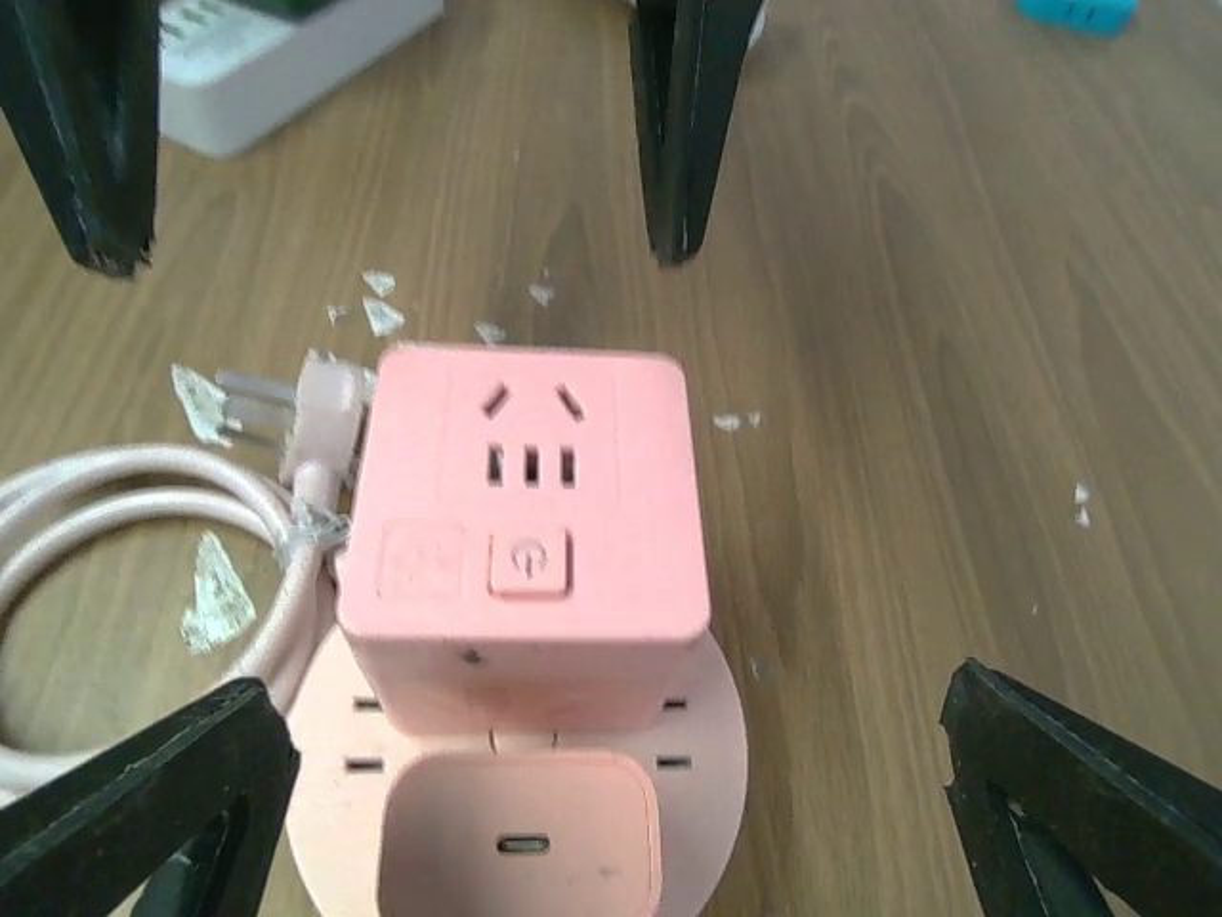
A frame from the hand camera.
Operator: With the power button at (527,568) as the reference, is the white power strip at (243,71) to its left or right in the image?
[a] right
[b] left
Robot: b
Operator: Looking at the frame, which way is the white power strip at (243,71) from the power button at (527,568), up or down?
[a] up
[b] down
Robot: a
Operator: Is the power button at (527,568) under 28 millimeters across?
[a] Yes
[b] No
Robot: a
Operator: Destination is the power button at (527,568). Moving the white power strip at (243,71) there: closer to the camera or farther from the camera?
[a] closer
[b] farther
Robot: a
